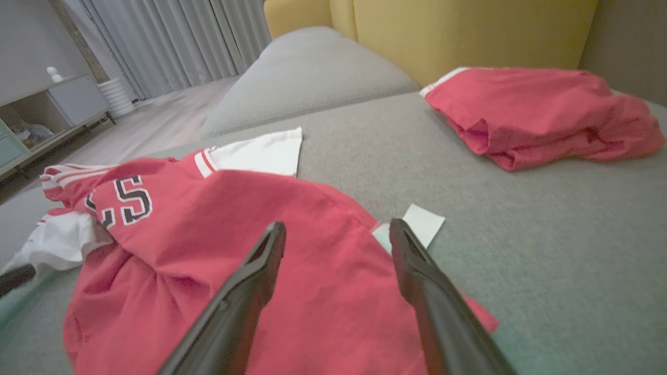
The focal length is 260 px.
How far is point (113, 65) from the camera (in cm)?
296.2
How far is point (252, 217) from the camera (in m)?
0.169
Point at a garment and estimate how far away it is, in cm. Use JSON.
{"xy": [531, 116], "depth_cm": 20.1}
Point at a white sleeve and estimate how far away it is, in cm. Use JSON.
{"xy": [68, 235], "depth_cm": 20.4}
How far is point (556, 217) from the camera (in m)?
0.165
